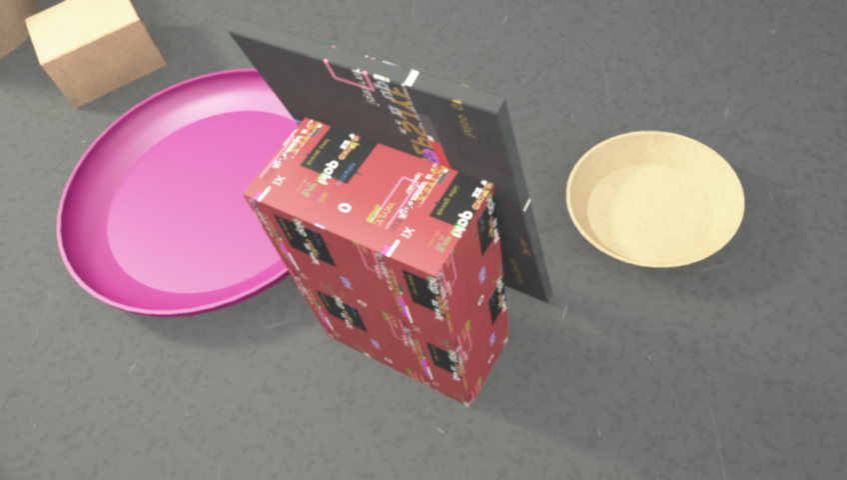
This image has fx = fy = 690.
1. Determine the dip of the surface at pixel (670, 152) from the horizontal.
54 degrees
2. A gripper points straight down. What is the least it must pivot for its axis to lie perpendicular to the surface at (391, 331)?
90 degrees
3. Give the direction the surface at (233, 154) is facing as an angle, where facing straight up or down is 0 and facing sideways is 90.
0 degrees
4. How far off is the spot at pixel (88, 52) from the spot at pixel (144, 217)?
12.7 cm
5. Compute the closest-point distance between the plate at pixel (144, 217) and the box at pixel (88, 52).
4.8 cm
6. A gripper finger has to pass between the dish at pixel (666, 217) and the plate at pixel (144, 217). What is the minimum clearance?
11.0 cm
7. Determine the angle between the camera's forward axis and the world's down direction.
35 degrees
